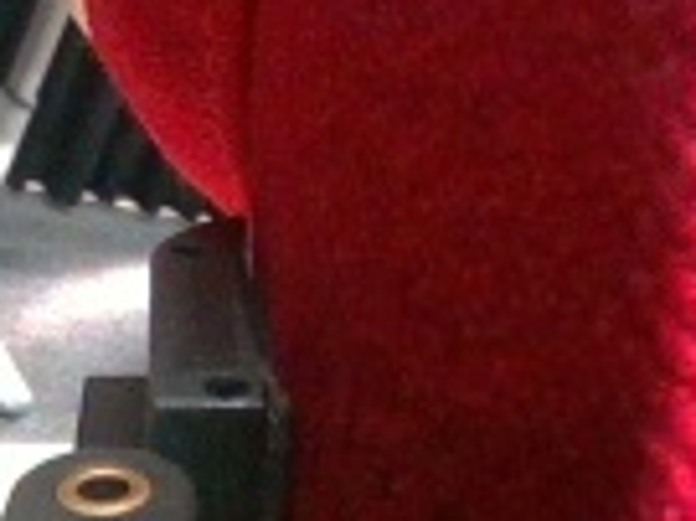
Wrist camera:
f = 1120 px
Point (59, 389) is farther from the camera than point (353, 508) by 1655 millimetres.
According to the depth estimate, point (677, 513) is 59 millimetres from the camera.
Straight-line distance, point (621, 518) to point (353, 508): 21 millimetres.
